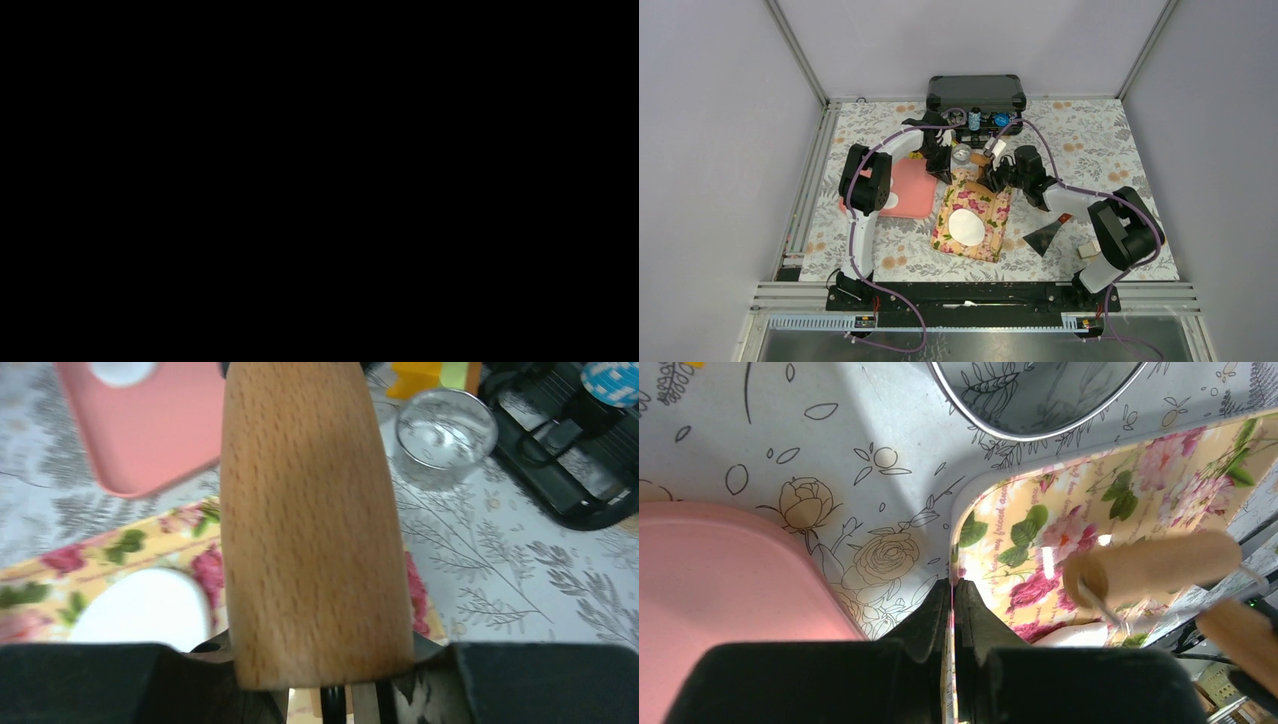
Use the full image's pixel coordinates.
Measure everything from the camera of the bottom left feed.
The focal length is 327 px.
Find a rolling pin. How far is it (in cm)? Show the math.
Location: (313, 513)
Opposite edges: (220, 530), (397, 514)
Size in the image = √((397 - 220)² + (530 - 514)²) = 178 px
Real size ≈ 4.0 cm
Distance from the camera = focal length × real size / size in the image = 327 × 4.0 / 178 = 7.3 cm
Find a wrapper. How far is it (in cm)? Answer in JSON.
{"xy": [144, 606], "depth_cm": 23.1}
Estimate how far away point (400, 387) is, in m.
0.270
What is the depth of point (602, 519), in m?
0.221
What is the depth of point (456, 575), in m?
0.234
